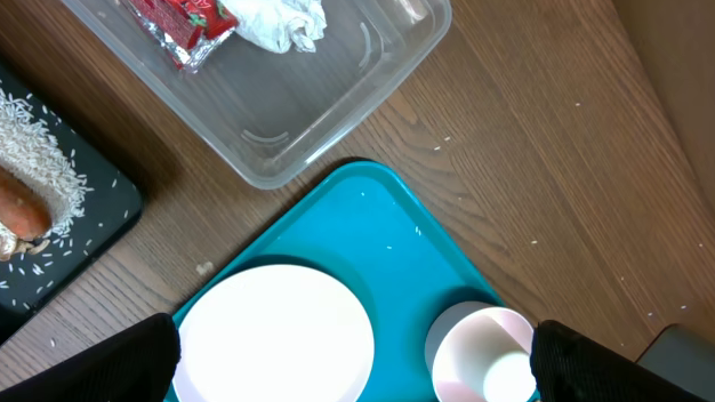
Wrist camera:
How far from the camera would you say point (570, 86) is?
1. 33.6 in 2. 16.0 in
2
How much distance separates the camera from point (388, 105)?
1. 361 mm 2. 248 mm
1
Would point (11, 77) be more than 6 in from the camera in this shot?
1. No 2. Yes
2
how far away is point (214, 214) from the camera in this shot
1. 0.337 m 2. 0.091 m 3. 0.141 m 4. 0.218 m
1
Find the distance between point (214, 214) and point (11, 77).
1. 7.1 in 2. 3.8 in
1
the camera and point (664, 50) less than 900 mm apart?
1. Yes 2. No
1
